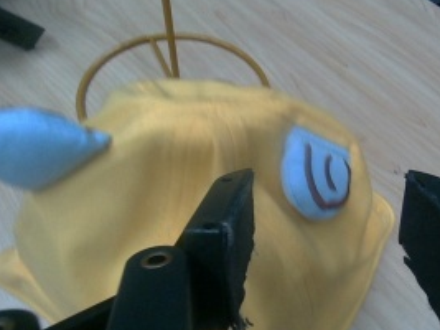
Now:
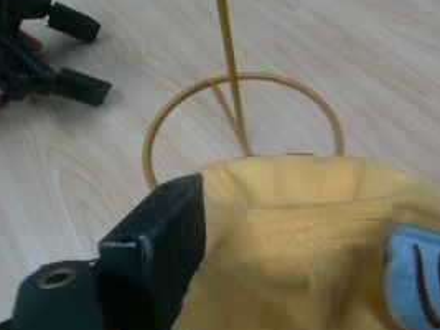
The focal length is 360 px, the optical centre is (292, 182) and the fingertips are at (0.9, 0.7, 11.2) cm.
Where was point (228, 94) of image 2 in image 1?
[165, 51]
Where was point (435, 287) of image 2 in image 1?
[322, 177]
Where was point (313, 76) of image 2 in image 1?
[249, 43]
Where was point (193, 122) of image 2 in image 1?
[130, 74]
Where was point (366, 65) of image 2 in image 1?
[298, 37]
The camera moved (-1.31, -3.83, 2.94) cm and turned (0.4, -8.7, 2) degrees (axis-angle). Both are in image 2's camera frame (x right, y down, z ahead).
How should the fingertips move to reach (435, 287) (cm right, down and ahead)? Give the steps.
In image 1: (322, 177)
Lens distortion: small
Corrected for the turn = (322, 177) rotated by (-0.4, 8.7, -2) degrees = (378, 177)
Parallax in y = 177 − 287 = -110 px
Pixels from centre = 177 − 182 = -5 px
Depth = (focal length × move down − pixels from centre × move ahead) ÷ parallax = (360 × (-3.83) − (-5) × 2.94) ÷ (-110) = (-1378.8 − (-14.7)) ÷ (-110) = -1364.1 ÷ (-110) = 12.4 cm
Right of the camera = (x − centre x) × depth ÷ focal length = (435 − 292) × 12.4 ÷ 360 = 4.9 cm
Down from the camera = (y − centre y) × depth ÷ focal length = (287 − 182) × 12.4 ÷ 360 = 3.6 cm
Offset = (right, down, depth) − fingertips = (4.9, 3.6, 12.4) − (0.9, 0.7, 11.2) = (4.0, 2.9, 1.2) cm
Between the fingers? no
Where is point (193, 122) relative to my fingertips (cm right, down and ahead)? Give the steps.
In image 1: (130, 74)
Lens distortion: small
Corrected for the turn = (130, 74) rotated by (-0.4, 8.7, -2) degrees = (189, 87)
Parallax in y = 87 − 122 = -35 px
Pixels from centre = 87 − 182 = -95 px
Depth = (focal length × move down − pixels from centre × move ahead) ÷ parallax = (360 × (-3.83) − (-95) × 2.94) ÷ (-35) = (-1378.8 − (-279.3)) ÷ (-35) = -1099.5 ÷ (-35) = 31.4 cm
Right of the camera = (x − centre x) × depth ÷ focal length = (193 − 292) × 31.4 ÷ 360 = -8.6 cm
Down from the camera = (y − centre y) × depth ÷ focal length = (122 − 182) × 31.4 ÷ 360 = -5.2 cm
Offset = (right, down, depth) − fingertips = (-8.6, -5.2, 31.4) − (0.9, 0.7, 11.2) = (-9.5, -5.9, 20.2) cm
Between the fingers? no
